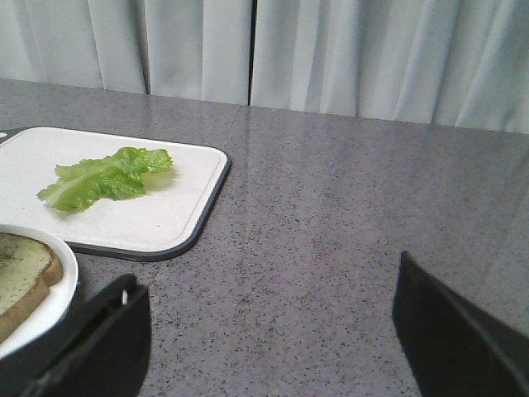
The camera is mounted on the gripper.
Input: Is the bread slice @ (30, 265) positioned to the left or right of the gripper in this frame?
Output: left
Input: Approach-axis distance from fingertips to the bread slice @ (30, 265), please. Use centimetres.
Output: 19.6 centimetres
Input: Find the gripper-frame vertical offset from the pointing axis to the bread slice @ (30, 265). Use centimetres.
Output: down by 10.6 centimetres
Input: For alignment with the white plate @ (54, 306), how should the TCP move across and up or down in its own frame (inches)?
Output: left by 6.6 inches; down by 5.0 inches
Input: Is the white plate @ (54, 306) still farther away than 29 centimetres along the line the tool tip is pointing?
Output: no
